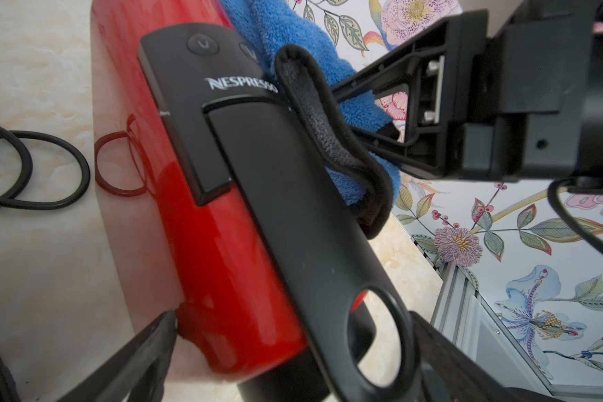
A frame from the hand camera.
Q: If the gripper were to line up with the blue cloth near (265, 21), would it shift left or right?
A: Left.
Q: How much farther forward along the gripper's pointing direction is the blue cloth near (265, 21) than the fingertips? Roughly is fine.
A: ~8 cm.
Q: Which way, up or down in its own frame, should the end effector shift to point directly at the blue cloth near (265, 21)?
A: Up.
